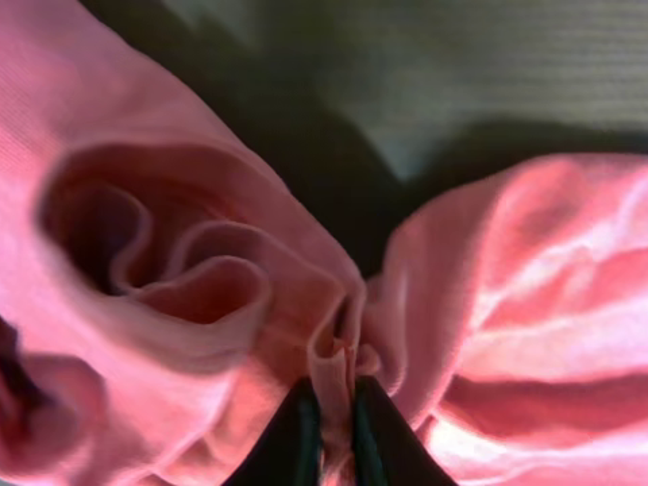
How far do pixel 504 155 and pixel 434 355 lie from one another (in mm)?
73

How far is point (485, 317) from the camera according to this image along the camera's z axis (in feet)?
0.483

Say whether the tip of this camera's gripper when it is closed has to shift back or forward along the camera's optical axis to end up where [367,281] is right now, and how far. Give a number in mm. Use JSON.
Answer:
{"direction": "forward", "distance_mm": 59}

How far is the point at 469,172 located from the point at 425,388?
7.5 cm

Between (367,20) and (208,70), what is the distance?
0.176ft

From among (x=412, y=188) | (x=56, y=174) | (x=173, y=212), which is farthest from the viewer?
(x=412, y=188)

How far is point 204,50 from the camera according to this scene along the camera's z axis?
0.141 meters

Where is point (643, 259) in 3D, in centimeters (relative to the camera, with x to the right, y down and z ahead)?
(10.9, 0.6, 14.6)

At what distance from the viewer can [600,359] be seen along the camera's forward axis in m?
0.168

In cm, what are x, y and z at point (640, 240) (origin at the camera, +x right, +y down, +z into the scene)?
(10.7, -0.1, 14.4)

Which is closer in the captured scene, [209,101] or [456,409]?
[209,101]

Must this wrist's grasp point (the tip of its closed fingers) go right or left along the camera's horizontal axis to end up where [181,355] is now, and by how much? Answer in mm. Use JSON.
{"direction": "left", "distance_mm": 36}

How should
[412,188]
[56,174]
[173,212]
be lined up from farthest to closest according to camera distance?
[412,188] → [173,212] → [56,174]

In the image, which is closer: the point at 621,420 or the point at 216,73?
the point at 216,73

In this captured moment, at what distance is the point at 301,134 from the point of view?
14.9 centimetres

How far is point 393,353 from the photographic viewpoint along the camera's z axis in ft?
0.436

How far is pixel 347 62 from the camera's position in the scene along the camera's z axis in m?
0.142

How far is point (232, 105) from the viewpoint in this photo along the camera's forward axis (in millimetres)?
146

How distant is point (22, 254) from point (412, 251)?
0.107 meters

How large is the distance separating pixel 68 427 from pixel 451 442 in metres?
0.140

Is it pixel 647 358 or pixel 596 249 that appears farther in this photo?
pixel 647 358

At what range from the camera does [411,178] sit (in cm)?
15.4

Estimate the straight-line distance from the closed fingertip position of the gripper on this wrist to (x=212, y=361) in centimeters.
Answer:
3.3

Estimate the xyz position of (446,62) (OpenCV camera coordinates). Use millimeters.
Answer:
(40, -59, 142)

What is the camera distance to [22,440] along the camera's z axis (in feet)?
0.455

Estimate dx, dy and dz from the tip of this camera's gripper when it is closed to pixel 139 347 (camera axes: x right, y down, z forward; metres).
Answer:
(-0.046, -0.009, 0.011)

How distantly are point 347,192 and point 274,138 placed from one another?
0.031 meters
